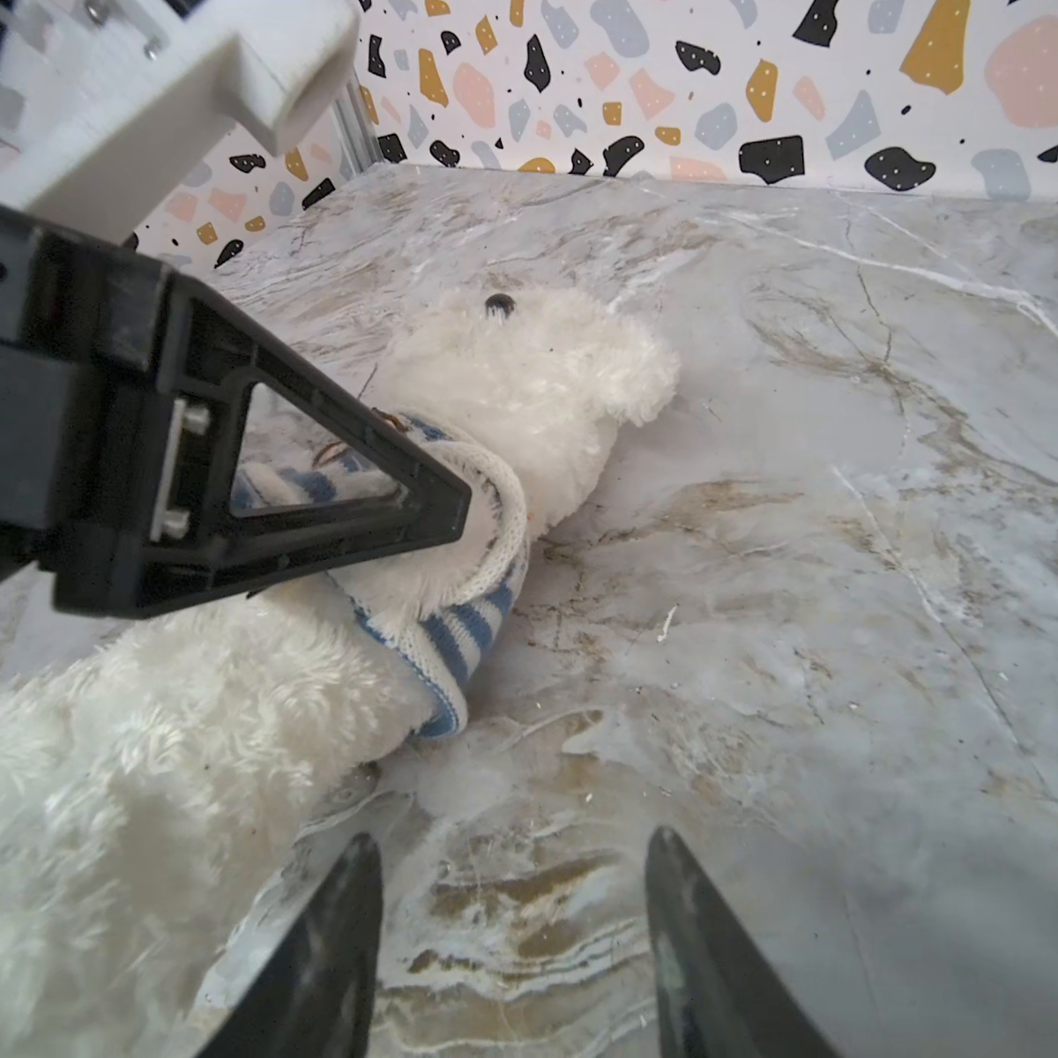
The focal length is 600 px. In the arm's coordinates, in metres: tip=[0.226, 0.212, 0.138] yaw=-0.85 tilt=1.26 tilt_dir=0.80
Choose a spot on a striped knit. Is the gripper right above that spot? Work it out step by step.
Striped knit: pixel (442, 644)
Going straight down, the gripper lands at: (602, 1000)
Error right in the image ≈ -0.036 m
Error up in the image ≈ 0.081 m
Image right, in the arm's axes = (cos(yaw), sin(yaw)) = (cos(-0.85), sin(-0.85)) = (0.660, -0.751)
Image up, in the arm's axes = (-sin(yaw), cos(yaw)) = (0.751, 0.660)
Move = error right * image right + error up * image up = -0.036 * (0.660, -0.751) + 0.081 * (0.751, 0.660) = (0.037, 0.080) m
New position = tip + move = (0.226, 0.212) + (0.037, 0.080) = (0.263, 0.292) m
Distance to move = sqrt(0.037^2 + 0.080^2) = 0.088 m
Lined up (within 0.02 m)? 0.088 >= 0.02, so no
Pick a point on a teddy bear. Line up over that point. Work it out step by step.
Teddy bear: pixel (130, 780)
Going straight down, the gripper lands at: (602, 1000)
Error right in the image ≈ -0.109 m
Error up in the image ≈ 0.035 m
Image right, in the arm's axes = (cos(yaw), sin(yaw)) = (cos(-0.85), sin(-0.85)) = (0.660, -0.751)
Image up, in the arm's axes = (-sin(yaw), cos(yaw)) = (0.751, 0.660)
Move = error right * image right + error up * image up = -0.109 * (0.660, -0.751) + 0.035 * (0.751, 0.660) = (-0.046, 0.105) m
New position = tip + move = (0.226, 0.212) + (-0.046, 0.105) = (0.180, 0.317) m
Distance to move = sqrt((-0.046)^2 + 0.105^2) = 0.115 m
Lined up already (within 0.02 m)? 0.115 >= 0.02, so no
